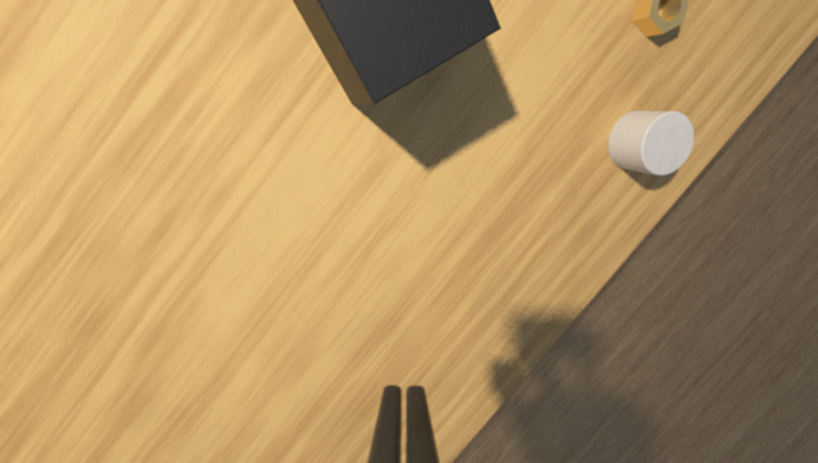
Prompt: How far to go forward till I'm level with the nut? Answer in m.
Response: About 0.17 meters.

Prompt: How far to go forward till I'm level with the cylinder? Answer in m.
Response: About 0.16 meters.

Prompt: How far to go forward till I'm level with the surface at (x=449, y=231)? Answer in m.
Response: About 0.17 meters.

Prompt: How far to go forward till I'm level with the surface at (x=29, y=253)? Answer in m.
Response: About 0.11 meters.

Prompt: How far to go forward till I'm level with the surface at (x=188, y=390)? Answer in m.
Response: About 0.13 meters.

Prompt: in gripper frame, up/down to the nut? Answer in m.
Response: Up 0.13 meters.

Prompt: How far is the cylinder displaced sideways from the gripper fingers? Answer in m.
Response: Right 0.15 meters.

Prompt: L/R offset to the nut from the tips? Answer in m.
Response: Right 0.14 meters.

